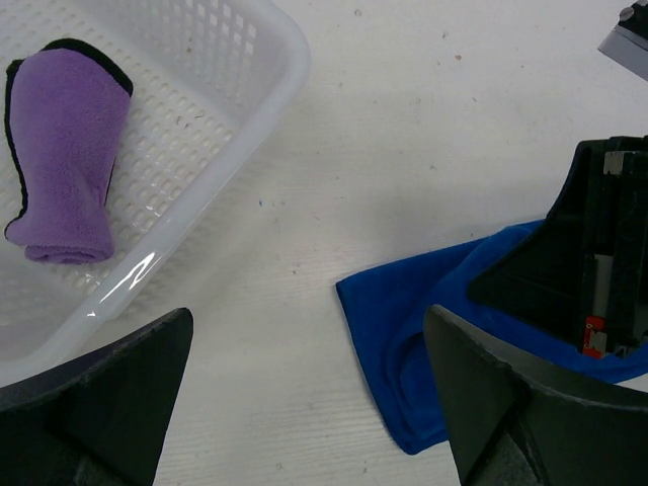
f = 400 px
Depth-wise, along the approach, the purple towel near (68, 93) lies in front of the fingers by 15.9 centimetres.
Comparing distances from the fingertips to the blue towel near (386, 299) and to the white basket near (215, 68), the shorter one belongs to the blue towel.
